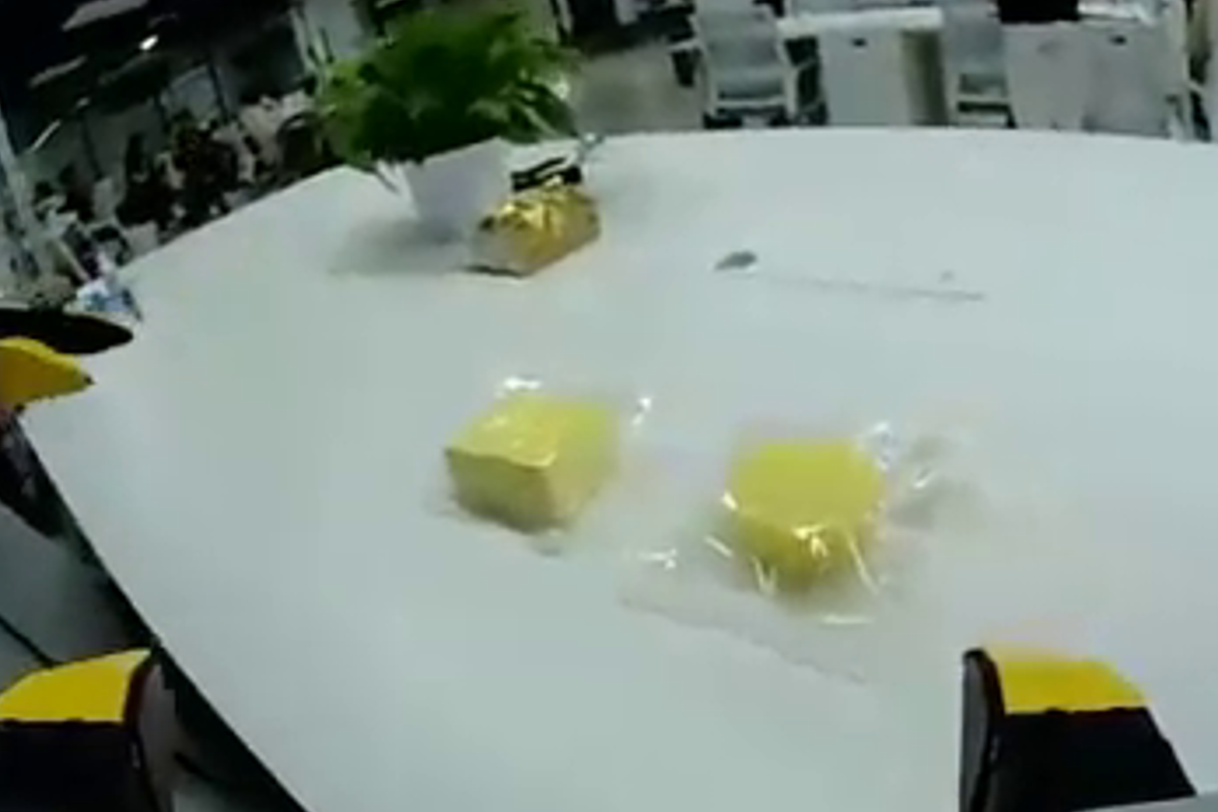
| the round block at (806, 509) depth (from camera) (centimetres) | 33.4 |
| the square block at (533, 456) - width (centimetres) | 10.3 |
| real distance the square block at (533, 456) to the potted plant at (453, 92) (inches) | 25.4 |
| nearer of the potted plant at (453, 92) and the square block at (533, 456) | square block |
